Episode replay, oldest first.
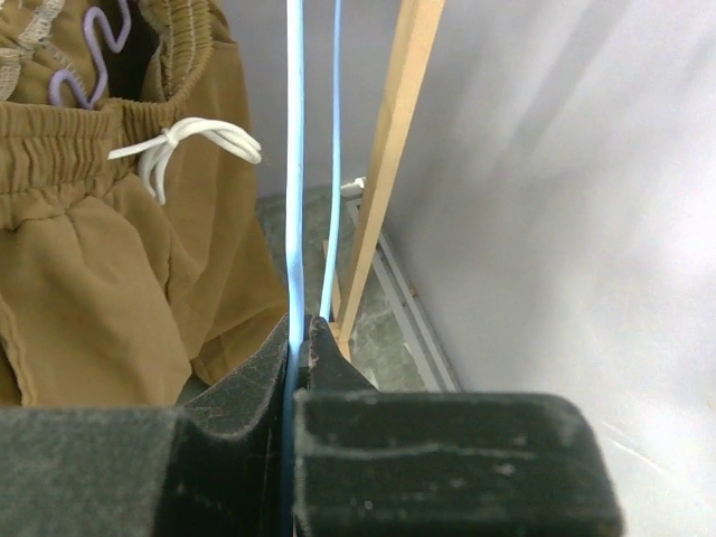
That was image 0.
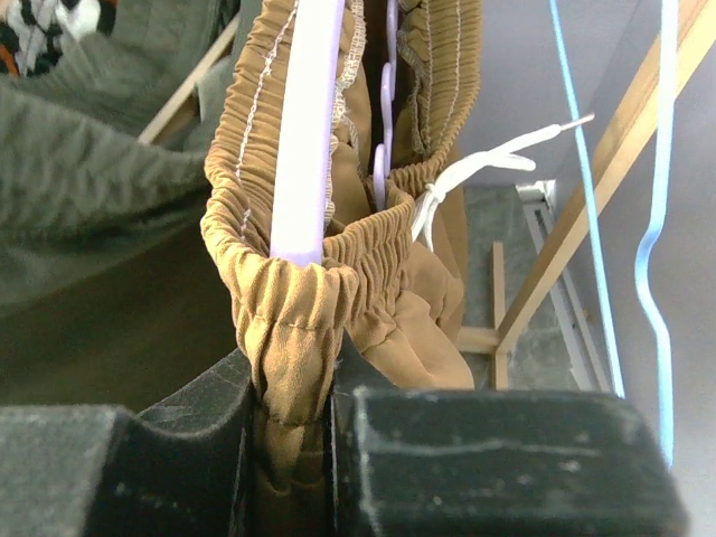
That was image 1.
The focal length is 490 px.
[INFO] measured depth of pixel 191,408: 74 millimeters
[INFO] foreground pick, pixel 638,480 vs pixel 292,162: pixel 638,480
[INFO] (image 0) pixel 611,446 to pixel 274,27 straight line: 496 millimeters
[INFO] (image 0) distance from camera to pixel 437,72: 496 millimeters
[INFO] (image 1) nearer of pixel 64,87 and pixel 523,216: pixel 64,87
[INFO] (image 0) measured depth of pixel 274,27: 489 millimeters
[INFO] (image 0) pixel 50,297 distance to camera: 168 millimeters
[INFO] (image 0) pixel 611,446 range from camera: 410 millimeters
